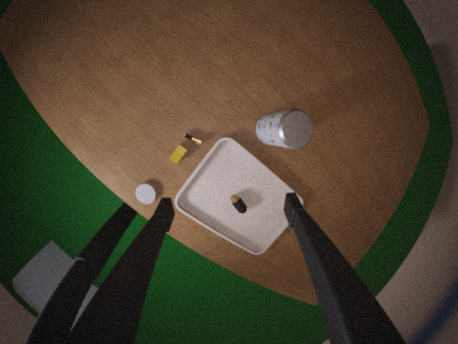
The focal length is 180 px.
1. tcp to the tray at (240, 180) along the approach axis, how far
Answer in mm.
236mm
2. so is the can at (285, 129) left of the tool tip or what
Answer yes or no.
no
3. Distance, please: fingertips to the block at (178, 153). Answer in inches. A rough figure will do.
9in
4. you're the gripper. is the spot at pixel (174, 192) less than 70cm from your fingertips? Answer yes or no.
yes
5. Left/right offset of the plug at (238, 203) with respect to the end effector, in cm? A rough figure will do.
2cm to the right
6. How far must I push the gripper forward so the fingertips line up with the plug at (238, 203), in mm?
201mm
